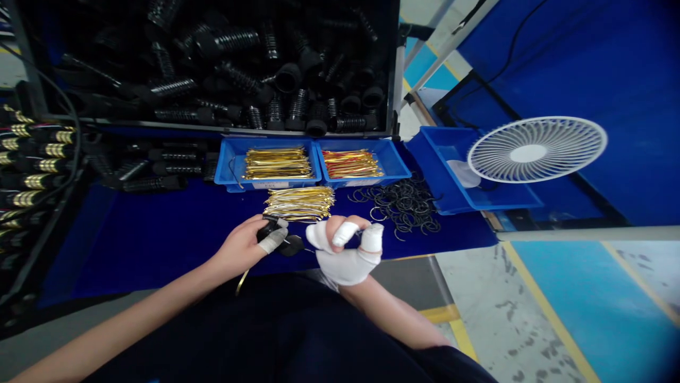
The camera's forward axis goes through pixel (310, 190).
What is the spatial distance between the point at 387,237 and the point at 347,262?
205mm

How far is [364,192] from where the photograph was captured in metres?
0.398

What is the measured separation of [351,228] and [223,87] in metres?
0.367

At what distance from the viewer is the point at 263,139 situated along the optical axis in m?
0.373

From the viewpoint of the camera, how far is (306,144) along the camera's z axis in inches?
15.32

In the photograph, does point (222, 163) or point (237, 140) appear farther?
point (237, 140)

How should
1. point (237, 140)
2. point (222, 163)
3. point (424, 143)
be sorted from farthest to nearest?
point (424, 143), point (237, 140), point (222, 163)

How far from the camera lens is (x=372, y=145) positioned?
43.5cm

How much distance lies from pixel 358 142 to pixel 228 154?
0.310 m

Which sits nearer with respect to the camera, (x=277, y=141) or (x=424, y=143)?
(x=277, y=141)

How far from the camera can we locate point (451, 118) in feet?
1.823

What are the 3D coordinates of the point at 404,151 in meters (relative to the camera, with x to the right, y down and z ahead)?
(0.273, -0.151, 0.481)

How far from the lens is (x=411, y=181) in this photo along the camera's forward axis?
16.81 inches

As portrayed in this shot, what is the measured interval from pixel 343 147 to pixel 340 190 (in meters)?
0.151

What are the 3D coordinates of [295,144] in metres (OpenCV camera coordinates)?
(-0.036, -0.145, 0.391)

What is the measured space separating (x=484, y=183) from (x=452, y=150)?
0.583 ft

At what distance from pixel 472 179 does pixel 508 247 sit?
208.8 cm

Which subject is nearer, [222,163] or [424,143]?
[222,163]

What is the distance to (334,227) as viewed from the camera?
0.209m

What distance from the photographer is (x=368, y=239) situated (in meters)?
0.187

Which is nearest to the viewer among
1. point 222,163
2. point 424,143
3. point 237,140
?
point 222,163

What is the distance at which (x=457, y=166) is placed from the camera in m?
0.446

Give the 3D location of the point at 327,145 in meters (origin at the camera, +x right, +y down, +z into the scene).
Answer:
(0.042, -0.147, 0.408)
